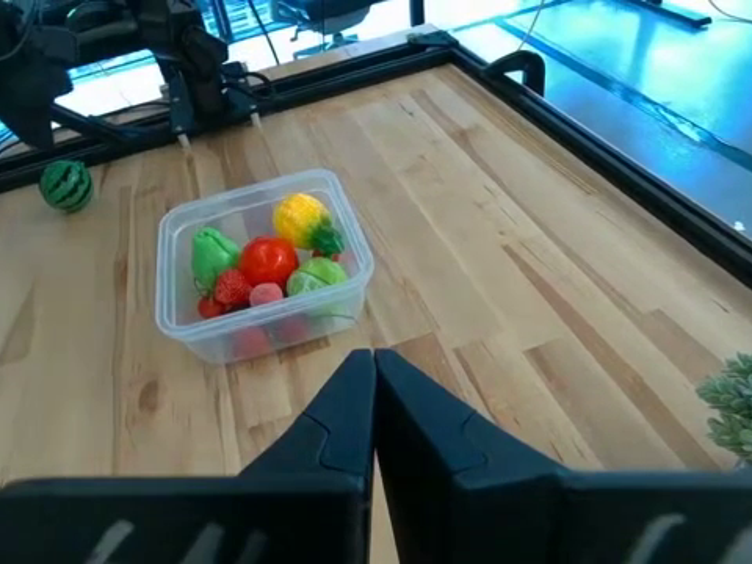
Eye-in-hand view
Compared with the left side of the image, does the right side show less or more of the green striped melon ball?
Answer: less
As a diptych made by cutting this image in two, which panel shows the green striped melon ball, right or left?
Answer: left
